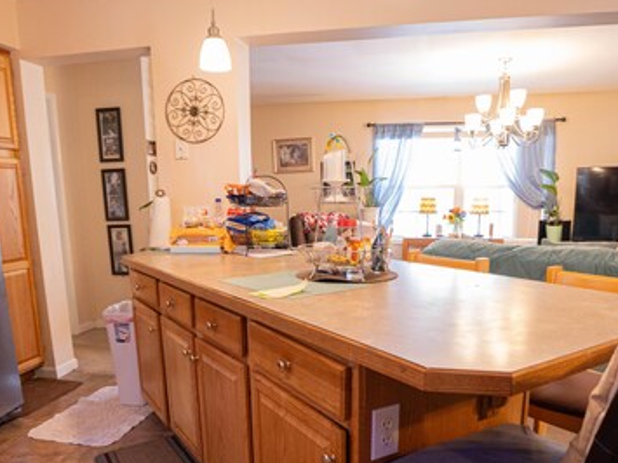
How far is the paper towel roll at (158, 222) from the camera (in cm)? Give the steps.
Edges: (162, 189), (159, 248)
Physical size: about 34.2 cm
Size in the image = sqrt((162 - 159)^2 + (248 - 189)^2) = 59 px
Focal length: about 480 px
Depth = focal length * physical size / size in the image = 480 * 34.2 / 59 = 278.2 cm
